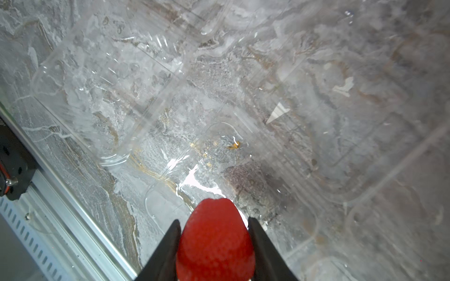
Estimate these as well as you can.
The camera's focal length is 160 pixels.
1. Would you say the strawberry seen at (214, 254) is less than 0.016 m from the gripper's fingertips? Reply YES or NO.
NO
